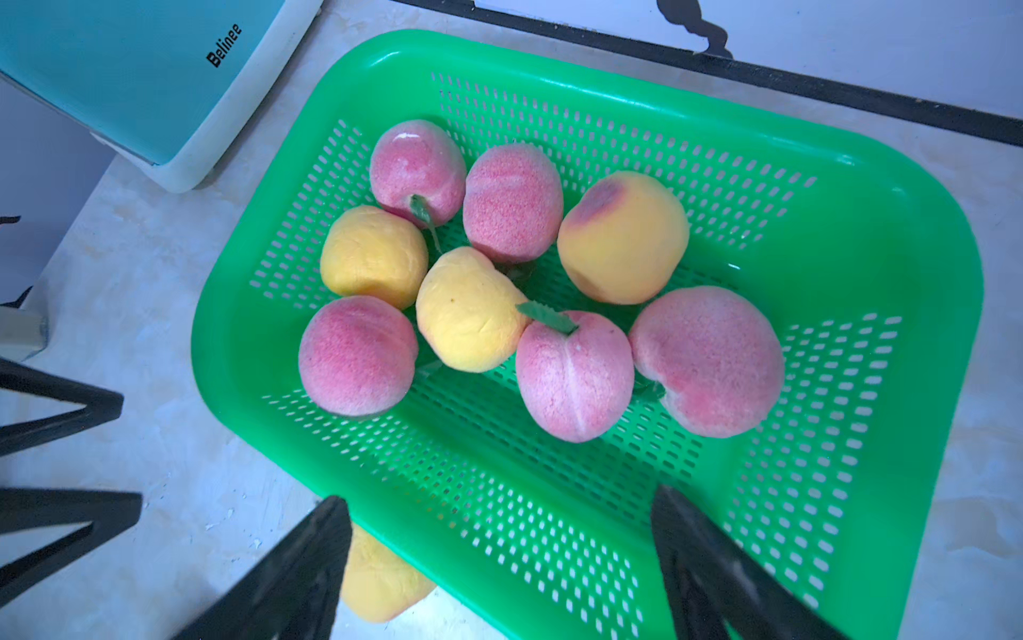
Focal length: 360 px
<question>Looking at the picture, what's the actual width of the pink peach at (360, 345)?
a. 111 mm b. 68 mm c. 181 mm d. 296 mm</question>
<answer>b</answer>
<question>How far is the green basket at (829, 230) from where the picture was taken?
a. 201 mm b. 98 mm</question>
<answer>a</answer>
